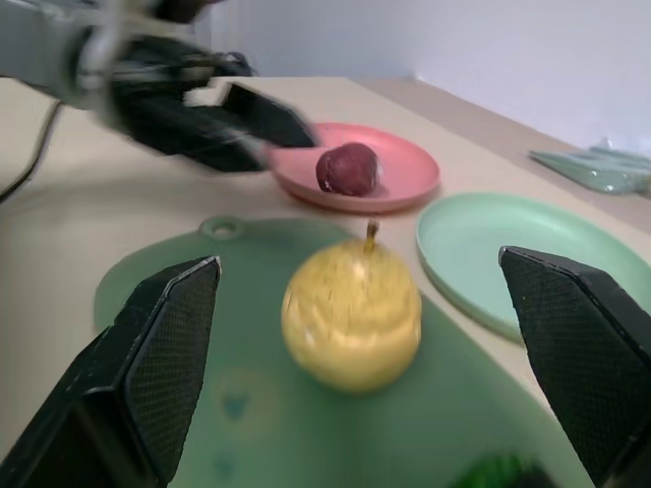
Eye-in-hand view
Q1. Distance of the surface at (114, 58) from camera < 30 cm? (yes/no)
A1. Yes.

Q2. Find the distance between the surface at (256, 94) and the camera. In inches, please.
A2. 9.5 in.

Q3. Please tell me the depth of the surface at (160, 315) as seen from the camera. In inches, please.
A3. 2.6 in.

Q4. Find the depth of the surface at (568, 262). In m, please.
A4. 0.079 m.

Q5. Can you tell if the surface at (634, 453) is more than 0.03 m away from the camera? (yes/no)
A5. Yes.

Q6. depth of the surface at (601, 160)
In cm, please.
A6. 53.5 cm.

